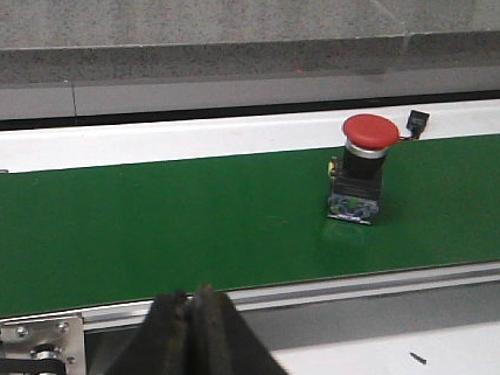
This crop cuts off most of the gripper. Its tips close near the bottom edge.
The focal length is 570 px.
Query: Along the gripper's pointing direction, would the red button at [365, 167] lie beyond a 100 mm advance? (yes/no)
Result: Yes.
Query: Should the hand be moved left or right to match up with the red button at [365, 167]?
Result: Right.
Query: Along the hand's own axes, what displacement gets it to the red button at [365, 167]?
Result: Right by 132 mm; down by 52 mm; forward by 303 mm.
